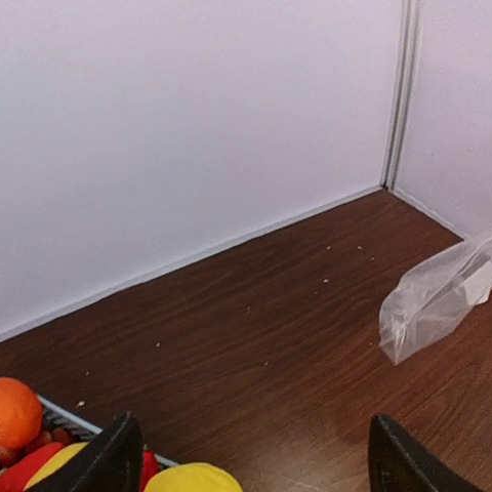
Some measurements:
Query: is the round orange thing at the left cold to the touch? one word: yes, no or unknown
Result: unknown
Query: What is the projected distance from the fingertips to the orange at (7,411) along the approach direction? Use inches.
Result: 3.9 in
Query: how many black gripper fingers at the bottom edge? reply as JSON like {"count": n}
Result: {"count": 2}
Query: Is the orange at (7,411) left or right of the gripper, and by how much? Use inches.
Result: 9.2 in left
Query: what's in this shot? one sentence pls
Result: A dark wood-look surface against pale partition walls, with a clear plastic bag on the right, a container of red, yellow and orange produce-like items at lower left, and a black gripper at the bottom.
